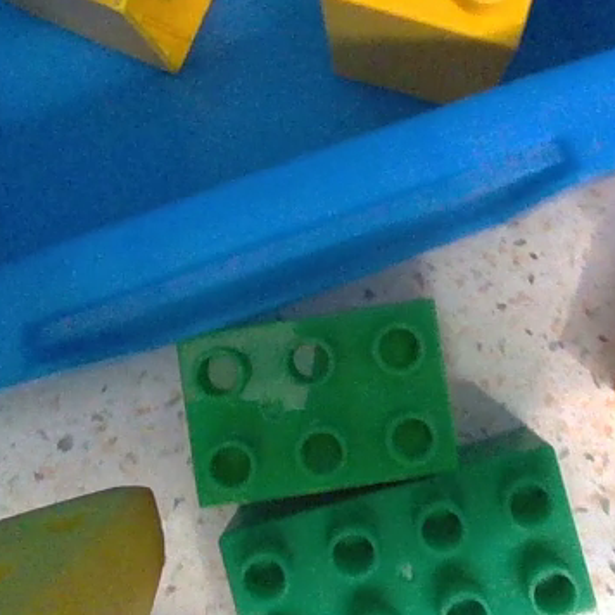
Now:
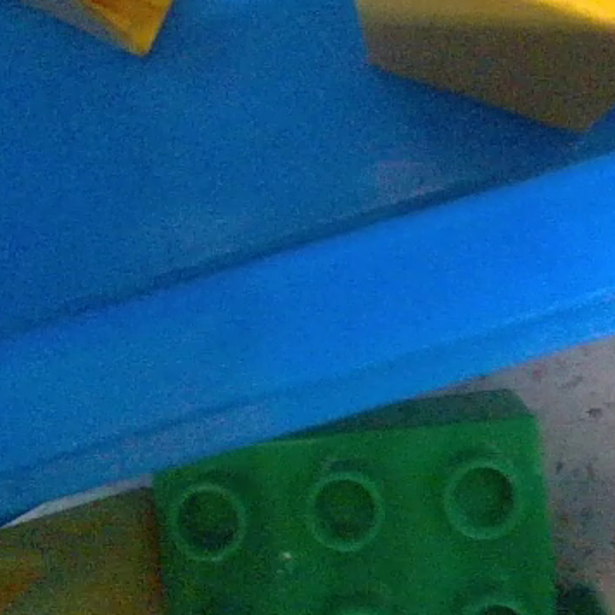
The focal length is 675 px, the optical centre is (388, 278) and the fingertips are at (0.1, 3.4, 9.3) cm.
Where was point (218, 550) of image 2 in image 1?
[227, 390]
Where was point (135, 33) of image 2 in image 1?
[172, 56]
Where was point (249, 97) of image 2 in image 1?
[249, 98]
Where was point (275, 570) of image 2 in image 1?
[265, 405]
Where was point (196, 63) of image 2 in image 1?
[212, 75]
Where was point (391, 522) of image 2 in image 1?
[339, 368]
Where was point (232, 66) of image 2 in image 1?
[237, 76]
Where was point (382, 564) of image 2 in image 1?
[335, 396]
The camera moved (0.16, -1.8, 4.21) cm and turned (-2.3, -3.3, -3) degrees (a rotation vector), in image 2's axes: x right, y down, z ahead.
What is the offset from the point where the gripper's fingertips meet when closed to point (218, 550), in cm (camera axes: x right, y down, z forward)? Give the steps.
Same point in image 1: (227, 390)
Lens distortion: small
Without the rotation = (227, 390) rotated by (2.3, 3.3, 3) degrees = (264, 354)
Disparity in y = 354 - 550 = -196 px
Pixels from centre = 354 - 278 = 76 px
Depth = (focal length × move down - pixels from centre × move ahead) / disparity = (675 × (-1.8) - 76 × 4.21) / (-196) = (-1215 - 319.96) / (-196) = -1534.96 / (-196) = 7.8 cm
Right of the camera = (x - centre x) × depth / focal length = (218 - 388) × 7.8 / 675 = -2.0 cm
Down from the camera = (y - centre y) × depth / focal length = (550 - 278) × 7.8 / 675 = 3.1 cm
Offset = (right, down, depth) - fingertips = (-2.0, 3.1, 7.8) - (0.1, 3.4, 9.3) = (-2.1, -0.3, -1.5) cm
Between the fingers? maybe
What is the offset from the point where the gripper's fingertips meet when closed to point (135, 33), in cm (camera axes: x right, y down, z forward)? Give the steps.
Same point in image 1: (172, 56)
Lens distortion: small
Without the rotation = (172, 56) rotated by (2.3, 3.3, 3) degrees = (224, 19)
Disparity in x = 224 - 135 = 89 px
Pixels from centre = 224 - 388 = -164 px
Depth = (focal length × move right - pixels from centre × move ahead) / disparity = (675 × 0.16 - (-164) × 4.21) / 89 = (108 - (-690.44)) / 89 = 798.44 / 89 = 9.0 cm
Right of the camera = (x - centre x) × depth / focal length = (135 - 388) × 9.0 / 675 = -3.4 cm
Down from the camera = (y - centre y) × depth / focal length = (33 - 278) × 9.0 / 675 = -3.3 cm
Offset = (right, down, depth) - fingertips = (-3.4, -3.3, 9.0) - (0.1, 3.4, 9.3) = (-3.5, -6.7, -0.3) cm
Between the fingers? no
